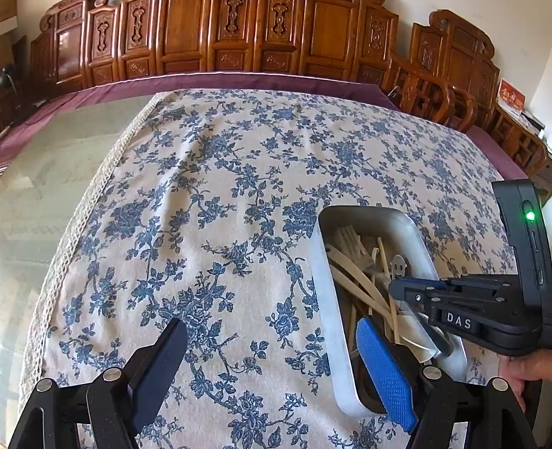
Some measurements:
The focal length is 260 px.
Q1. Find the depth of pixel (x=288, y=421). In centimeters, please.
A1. 17.9

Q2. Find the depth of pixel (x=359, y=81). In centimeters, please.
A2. 118.1

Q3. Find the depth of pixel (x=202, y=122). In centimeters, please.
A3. 48.3

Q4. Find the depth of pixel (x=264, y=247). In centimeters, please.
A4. 29.9

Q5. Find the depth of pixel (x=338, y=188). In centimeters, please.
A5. 38.7

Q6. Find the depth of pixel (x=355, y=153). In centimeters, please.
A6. 46.7

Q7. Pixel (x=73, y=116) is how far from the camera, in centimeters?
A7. 53.3

